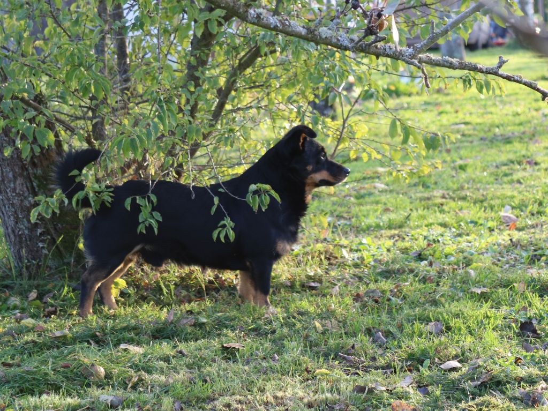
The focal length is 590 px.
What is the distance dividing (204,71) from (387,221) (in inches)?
132

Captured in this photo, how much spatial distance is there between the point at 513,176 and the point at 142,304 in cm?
604

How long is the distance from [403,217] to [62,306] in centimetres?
427

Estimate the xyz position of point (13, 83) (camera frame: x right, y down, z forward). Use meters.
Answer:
(-1.92, -0.90, 4.37)

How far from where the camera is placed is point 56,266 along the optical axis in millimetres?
5792

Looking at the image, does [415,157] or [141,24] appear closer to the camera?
[141,24]

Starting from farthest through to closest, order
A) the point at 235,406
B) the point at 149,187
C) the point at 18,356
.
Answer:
1. the point at 149,187
2. the point at 18,356
3. the point at 235,406

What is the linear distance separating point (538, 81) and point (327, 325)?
13641mm

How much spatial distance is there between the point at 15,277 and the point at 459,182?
626cm

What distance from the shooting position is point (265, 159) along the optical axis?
5.32 metres

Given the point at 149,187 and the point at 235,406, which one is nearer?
the point at 235,406

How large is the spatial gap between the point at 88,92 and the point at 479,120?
1023cm

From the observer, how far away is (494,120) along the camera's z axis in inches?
490

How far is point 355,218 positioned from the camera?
304 inches

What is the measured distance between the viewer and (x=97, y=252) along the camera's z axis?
4.97 metres

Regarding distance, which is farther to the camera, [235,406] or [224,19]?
[224,19]

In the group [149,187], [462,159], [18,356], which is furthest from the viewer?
[462,159]

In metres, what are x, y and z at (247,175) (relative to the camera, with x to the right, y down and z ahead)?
(-0.24, -0.27, 5.34)

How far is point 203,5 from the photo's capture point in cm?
502

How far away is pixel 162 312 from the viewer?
4.94m

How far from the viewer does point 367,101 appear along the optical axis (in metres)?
16.1

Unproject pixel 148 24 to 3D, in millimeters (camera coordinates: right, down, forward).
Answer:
(-985, -1417, 4640)

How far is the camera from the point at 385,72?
5.46m
